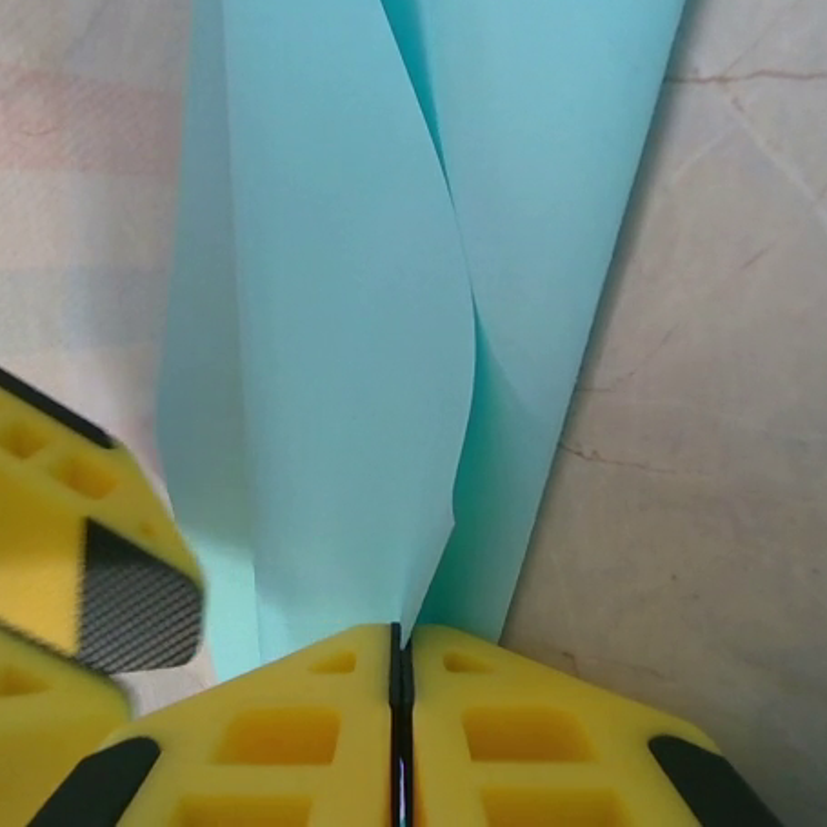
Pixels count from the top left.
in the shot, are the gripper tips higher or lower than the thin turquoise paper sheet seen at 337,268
lower
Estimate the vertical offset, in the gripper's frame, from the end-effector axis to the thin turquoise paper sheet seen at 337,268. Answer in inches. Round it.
up 2
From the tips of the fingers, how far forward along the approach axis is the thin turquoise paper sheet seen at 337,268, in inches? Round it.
1
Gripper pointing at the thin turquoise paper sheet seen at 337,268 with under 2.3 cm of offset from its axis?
no
